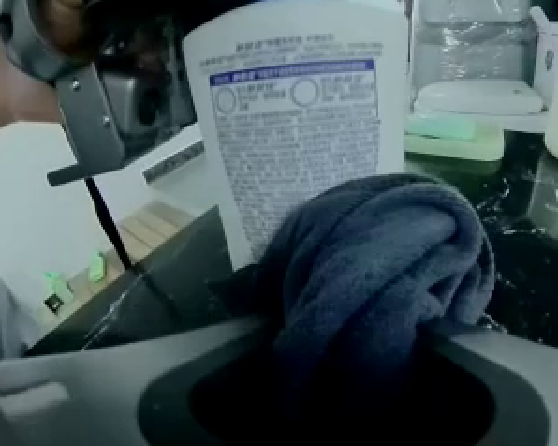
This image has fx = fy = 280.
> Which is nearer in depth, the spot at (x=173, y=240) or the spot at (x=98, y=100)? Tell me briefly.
Should be the spot at (x=98, y=100).
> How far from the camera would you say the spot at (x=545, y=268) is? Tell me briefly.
13 centimeters.
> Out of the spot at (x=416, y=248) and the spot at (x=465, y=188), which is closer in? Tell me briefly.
Going with the spot at (x=416, y=248).
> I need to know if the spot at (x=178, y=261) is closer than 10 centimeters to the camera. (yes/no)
no
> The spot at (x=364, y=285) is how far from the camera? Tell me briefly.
Looks like 8 centimeters.
